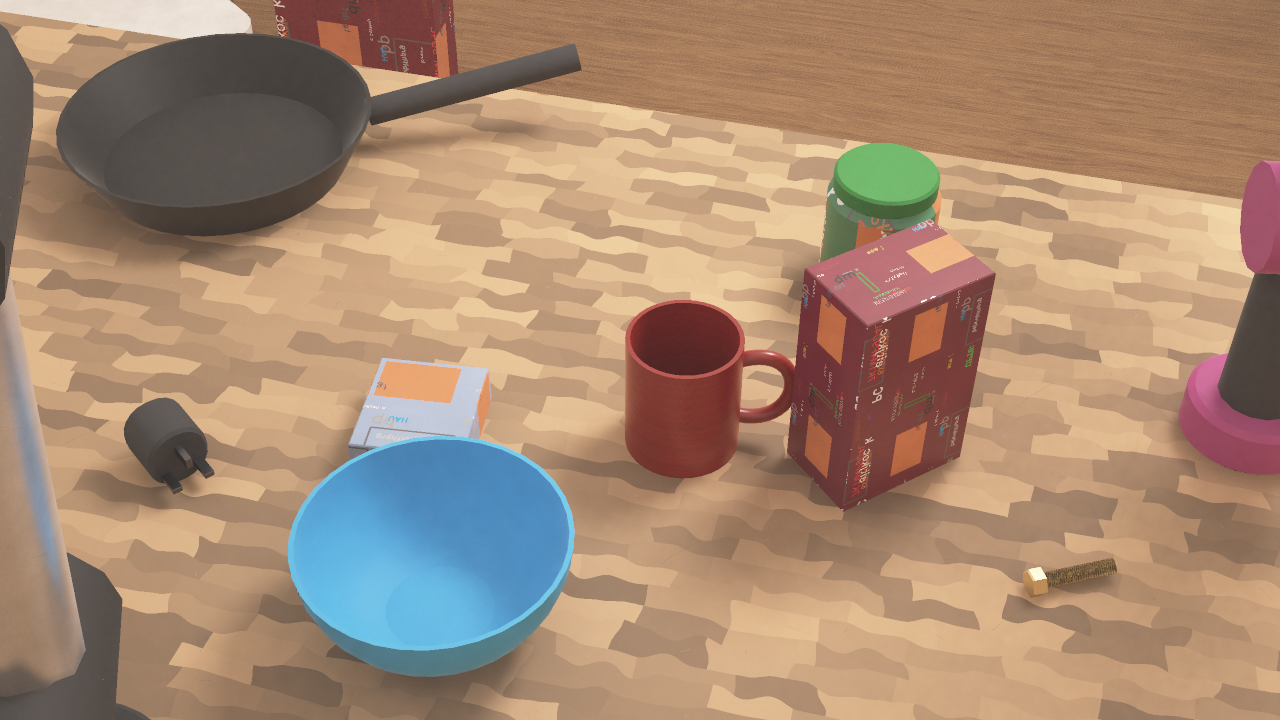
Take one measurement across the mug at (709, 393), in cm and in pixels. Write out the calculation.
Actual size ≈ 10.8 cm
Opposite edges: (709, 304), (709, 473)
Size in pixels = 473 - 304 = 169 px
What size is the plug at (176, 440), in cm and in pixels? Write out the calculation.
Actual size ≈ 4.1 cm
Opposite edges: (143, 466), (196, 425)
Size in pixels = √((196 - 143)² + (466 - 425)²) = 67 px
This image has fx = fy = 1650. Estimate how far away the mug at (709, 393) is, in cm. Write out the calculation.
Depth = focal length · actual size / size in pixels = 1650 · 10.8 / 169 = 105.4 cm
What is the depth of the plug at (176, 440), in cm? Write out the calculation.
Depth = focal length · actual size / size in pixels = 1650 · 4.1 / 67 = 101.0 cm
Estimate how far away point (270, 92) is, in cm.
137.6
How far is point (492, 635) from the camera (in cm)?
88.0
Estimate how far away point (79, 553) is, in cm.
100.8
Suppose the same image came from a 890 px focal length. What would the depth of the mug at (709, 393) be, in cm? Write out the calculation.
Depth = focal length · actual size / size in pixels = 890 · 10.8 / 169 = 56.9 cm
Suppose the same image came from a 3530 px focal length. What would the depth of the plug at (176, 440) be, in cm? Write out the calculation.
Depth = focal length · actual size / size in pixels = 3530 · 4.1 / 67 = 216.0 cm
